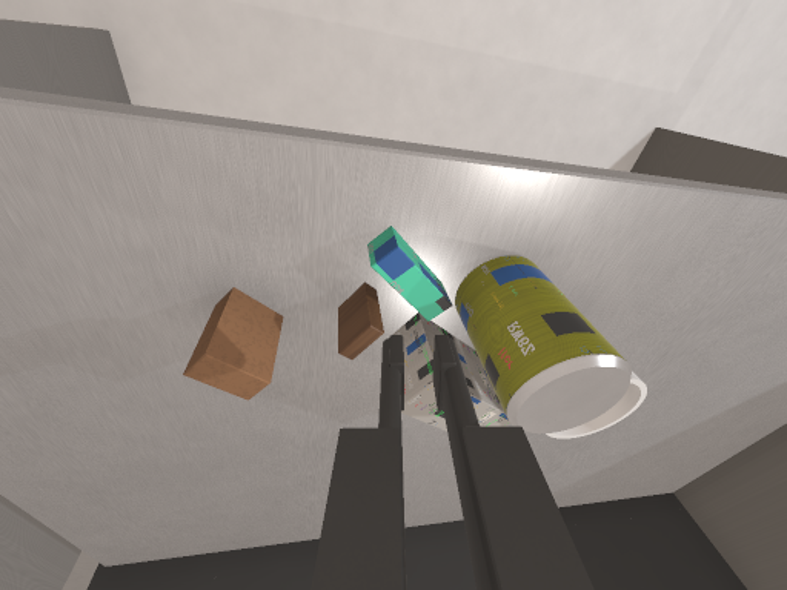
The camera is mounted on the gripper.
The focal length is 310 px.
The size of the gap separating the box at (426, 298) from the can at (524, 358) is 0.5 in.
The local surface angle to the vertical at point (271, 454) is 90°.
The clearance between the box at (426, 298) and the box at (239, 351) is 3.6 in.
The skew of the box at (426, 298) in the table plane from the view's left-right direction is 52°.
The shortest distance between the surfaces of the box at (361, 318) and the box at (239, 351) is 1.7 in.
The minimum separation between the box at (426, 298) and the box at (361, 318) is 0.8 in.
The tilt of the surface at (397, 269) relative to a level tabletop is 0°.
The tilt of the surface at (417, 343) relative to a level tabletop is 90°.
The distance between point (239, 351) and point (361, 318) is 3.1 in.
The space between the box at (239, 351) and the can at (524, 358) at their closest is 5.5 in.
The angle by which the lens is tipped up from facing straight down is 39°.
